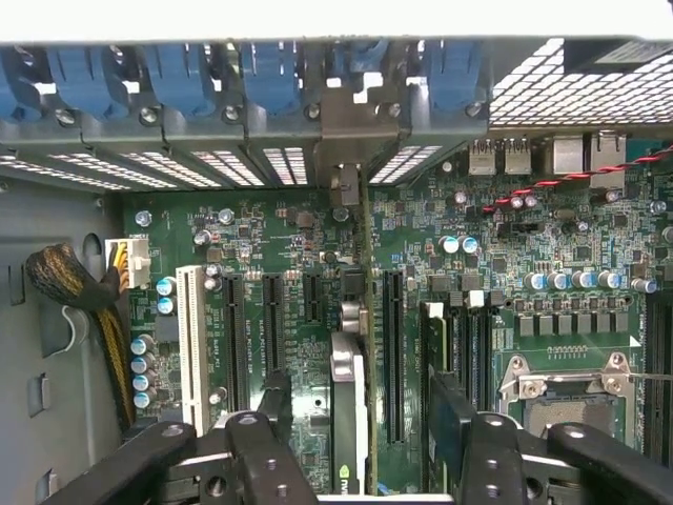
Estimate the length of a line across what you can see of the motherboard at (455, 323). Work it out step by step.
Physical span ≈ 27.0 cm
Opposite edges: (133, 340), (646, 313)
Apparent span = √((646 − 133)² + (340 − 313)²) = 514 px
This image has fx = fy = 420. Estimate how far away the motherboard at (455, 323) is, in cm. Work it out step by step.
Depth = focal length × physical span ÷ apparent span = 420 × 27.0 ÷ 514 = 22.1 cm
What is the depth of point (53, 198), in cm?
16.3
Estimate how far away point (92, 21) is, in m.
0.061
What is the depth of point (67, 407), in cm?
17.0
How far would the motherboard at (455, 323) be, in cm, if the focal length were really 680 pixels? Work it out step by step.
Depth = focal length × physical span ÷ apparent span = 680 × 27.0 ÷ 514 = 35.7 cm
